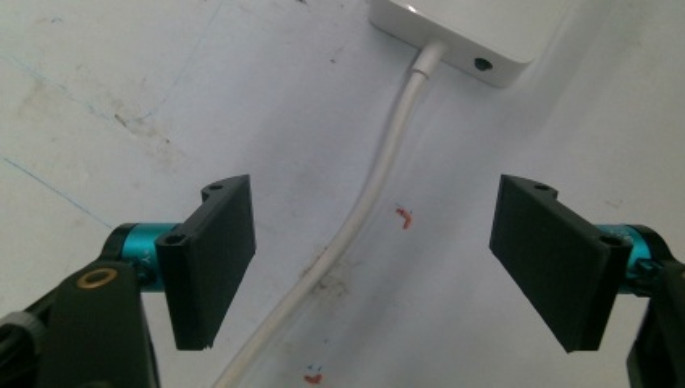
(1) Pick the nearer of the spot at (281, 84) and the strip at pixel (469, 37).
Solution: The strip at pixel (469, 37).
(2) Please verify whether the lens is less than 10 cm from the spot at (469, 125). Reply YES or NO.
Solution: NO.
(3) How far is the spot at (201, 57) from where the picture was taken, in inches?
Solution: 7.9 in.
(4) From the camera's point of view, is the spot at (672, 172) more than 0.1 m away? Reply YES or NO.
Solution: YES.
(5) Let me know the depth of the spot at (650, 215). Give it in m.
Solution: 0.170 m.
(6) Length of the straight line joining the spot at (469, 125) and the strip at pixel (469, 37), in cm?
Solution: 4.3 cm.
